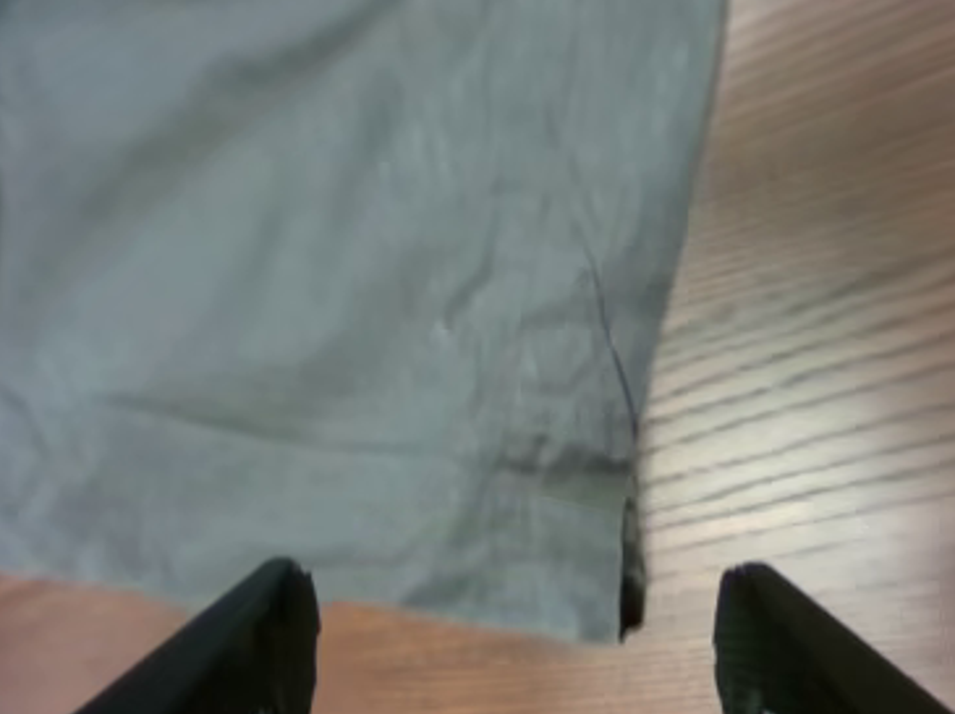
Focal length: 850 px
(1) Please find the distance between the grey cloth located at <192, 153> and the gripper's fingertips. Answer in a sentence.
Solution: The gap from the gripper tips to the grey cloth located at <192, 153> is around 226 millimetres.
